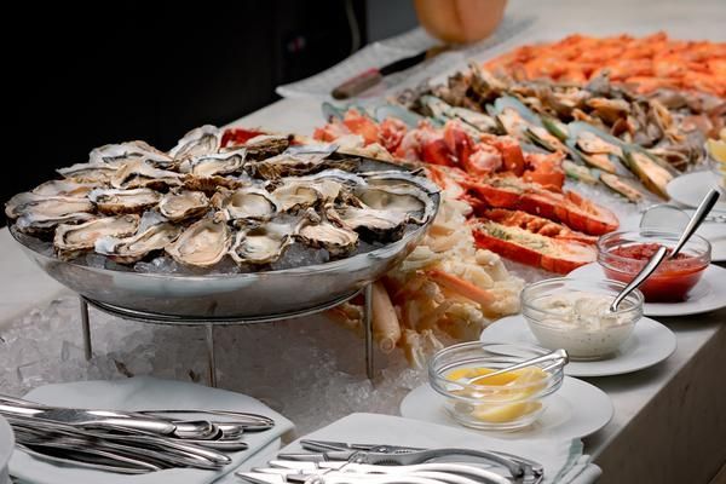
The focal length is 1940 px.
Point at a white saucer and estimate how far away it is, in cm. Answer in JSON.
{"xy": [551, 425], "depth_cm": 158.7}
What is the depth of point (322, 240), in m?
1.61
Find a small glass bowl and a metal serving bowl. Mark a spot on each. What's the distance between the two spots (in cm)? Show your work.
Small glass bowl: pixel (494, 390), depth ≈ 156.7 cm
Metal serving bowl: pixel (231, 286), depth ≈ 158.4 cm
Offset across the image ≈ 22.9 cm
Depth offset = 158.4 - 156.7 = 1.7 cm
Total distance = sqrt(offset across the image^2 + depth offset^2) = sqrt(22.9^2 + 1.7^2) = 23.0 cm
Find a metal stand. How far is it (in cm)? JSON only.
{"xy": [224, 321], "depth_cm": 162.3}
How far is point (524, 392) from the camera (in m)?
1.56
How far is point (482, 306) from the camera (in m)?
1.82
